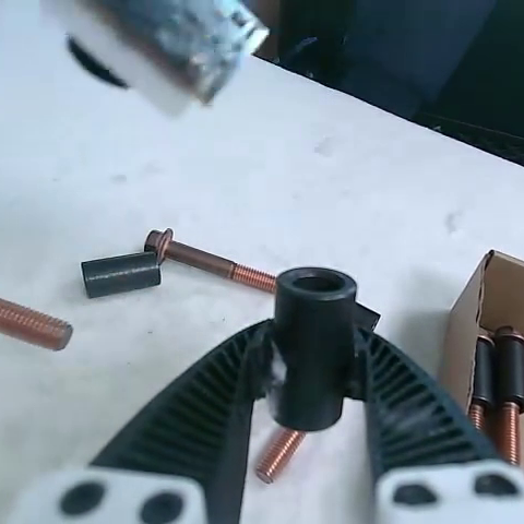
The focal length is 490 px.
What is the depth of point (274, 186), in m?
0.327
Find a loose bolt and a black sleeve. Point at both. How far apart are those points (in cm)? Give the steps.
Loose bolt: pixel (204, 260), depth: about 26.1 cm
Black sleeve: pixel (316, 317), depth: about 11.6 cm
Gap in the image plane: about 6.4 cm
Depth gap = 26.1 - 11.6 = 14.5 cm
Straight-line distance = sqrt(gap in the image plane^2 + depth gap^2) = sqrt(6.4^2 + 14.5^2) = 15.8 cm
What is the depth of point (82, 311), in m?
0.230
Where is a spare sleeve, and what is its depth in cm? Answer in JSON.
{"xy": [120, 273], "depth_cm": 23.6}
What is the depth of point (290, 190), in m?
0.327
